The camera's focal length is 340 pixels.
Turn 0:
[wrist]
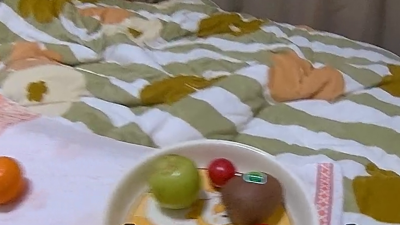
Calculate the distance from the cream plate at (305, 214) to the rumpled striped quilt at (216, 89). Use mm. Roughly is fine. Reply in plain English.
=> I get 507 mm.
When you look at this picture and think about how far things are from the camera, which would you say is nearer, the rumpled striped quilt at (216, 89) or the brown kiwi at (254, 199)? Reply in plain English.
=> The brown kiwi.
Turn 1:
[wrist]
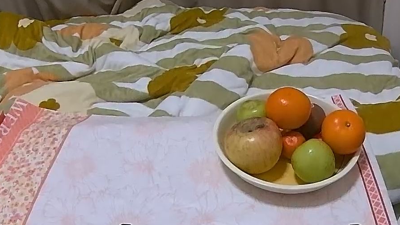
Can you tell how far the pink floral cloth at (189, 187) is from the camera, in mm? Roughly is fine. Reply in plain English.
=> Close to 425 mm.
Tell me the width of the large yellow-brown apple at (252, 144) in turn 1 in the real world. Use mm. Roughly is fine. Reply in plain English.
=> I'd say 72 mm.
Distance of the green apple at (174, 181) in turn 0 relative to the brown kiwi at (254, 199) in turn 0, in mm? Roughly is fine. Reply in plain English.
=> Approximately 75 mm.
